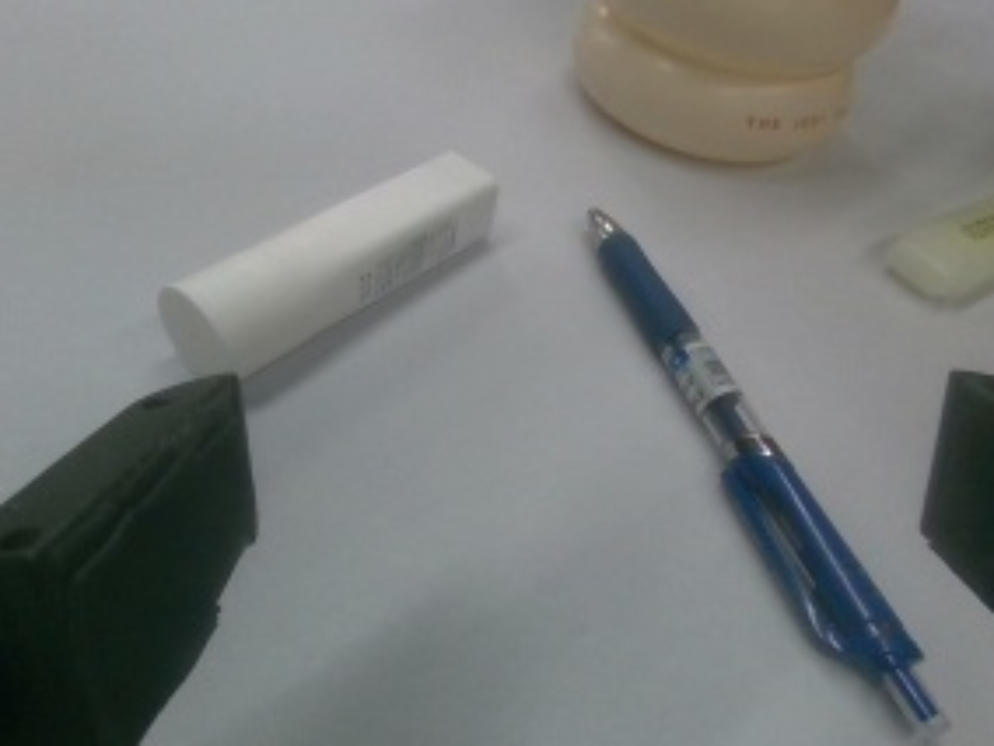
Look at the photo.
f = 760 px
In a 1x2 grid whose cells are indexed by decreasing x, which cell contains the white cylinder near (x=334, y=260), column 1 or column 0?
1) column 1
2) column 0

1)

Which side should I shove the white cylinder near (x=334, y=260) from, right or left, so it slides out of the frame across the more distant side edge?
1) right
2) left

2)

